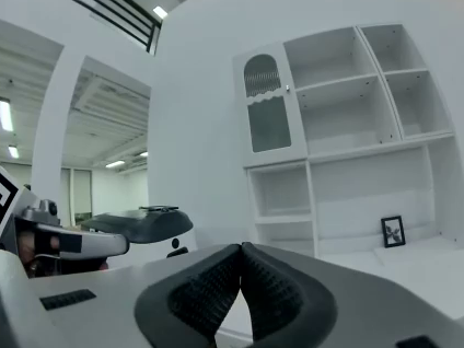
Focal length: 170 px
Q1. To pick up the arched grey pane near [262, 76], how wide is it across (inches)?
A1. Around 7.0 inches, I'd say.

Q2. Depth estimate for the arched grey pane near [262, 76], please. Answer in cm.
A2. Approximately 82.8 centimeters.

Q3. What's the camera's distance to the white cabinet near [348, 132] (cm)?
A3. Its depth is about 84.8 centimeters.

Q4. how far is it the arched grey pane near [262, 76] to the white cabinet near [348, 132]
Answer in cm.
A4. approx 58.5 centimeters

